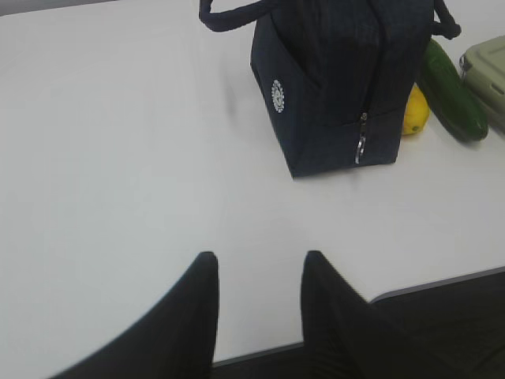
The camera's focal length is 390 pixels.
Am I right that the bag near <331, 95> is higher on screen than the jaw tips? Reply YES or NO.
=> YES.
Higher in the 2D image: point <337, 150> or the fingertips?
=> Point <337, 150>.
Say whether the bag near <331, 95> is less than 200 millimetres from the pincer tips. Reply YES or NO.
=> NO.
